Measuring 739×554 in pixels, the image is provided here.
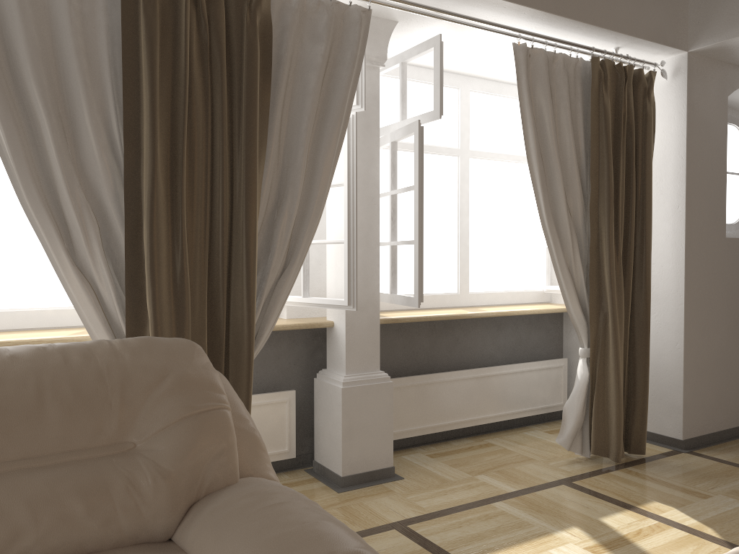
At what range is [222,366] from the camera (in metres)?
2.41

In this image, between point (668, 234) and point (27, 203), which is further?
point (668, 234)

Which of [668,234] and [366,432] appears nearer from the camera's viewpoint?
[366,432]

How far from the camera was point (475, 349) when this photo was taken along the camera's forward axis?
4.07m

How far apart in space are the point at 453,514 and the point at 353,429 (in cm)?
63

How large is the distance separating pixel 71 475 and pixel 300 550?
574mm

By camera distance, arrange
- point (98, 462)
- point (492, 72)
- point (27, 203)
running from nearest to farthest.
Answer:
point (98, 462), point (27, 203), point (492, 72)

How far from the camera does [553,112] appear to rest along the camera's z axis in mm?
3402

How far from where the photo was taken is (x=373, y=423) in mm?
3191

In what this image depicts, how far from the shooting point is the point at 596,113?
11.3 feet

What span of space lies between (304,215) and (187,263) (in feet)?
1.90

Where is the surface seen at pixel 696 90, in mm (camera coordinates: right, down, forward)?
(1899, -1082, 3713)

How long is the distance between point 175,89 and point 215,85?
0.51ft

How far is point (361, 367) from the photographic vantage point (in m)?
3.21

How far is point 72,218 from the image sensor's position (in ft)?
7.12

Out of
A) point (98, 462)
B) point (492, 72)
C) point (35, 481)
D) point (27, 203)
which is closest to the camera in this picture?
point (35, 481)

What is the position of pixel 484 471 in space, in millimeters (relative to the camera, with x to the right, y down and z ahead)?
(605, 1022, 3364)

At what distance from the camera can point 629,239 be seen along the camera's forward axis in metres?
3.61

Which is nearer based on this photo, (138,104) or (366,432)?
(138,104)

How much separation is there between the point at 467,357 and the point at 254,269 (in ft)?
6.60

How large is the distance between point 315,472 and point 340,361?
0.63m

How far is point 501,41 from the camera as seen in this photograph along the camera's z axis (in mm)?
3481

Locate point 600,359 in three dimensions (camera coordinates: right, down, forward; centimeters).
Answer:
(125, 45, 347)
